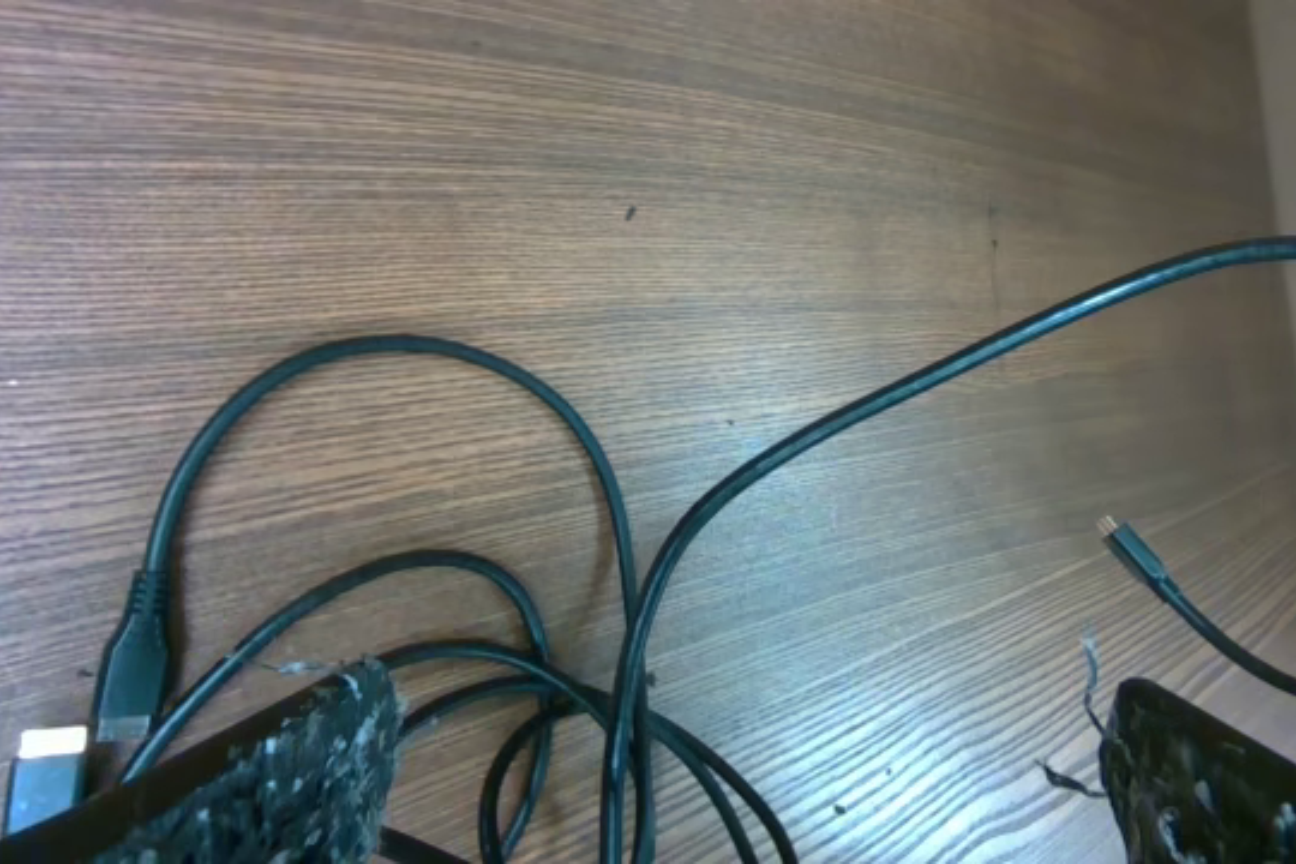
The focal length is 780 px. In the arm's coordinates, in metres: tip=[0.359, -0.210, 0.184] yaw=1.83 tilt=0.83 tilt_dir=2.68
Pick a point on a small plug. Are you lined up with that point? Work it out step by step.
Small plug: at (133, 668)
Going straight down, the gripper lands at: (402, 597)
Error right in the image ≈ -0.067 m
Error up in the image ≈ -0.015 m
Image right, in the arm's axes = (cos(yaw), sin(yaw)) = (cos(1.83), sin(1.83)) = (-0.256, 0.967)
Image up, in the arm's axes = (-sin(yaw), cos(yaw)) = (-0.967, -0.256)
Move = error right · image right + error up · image up = -0.067 · (-0.256, 0.967) + (-0.015) · (-0.967, -0.256) = (0.032, -0.061) m
New position = tip + move = (0.359, -0.210) + (0.032, -0.061) = (0.391, -0.271) m
Length of the move = √(0.032² + (-0.061)²) = 0.069 m
Lined up (within 0.02 m)? 0.069 ≥ 0.02, so no
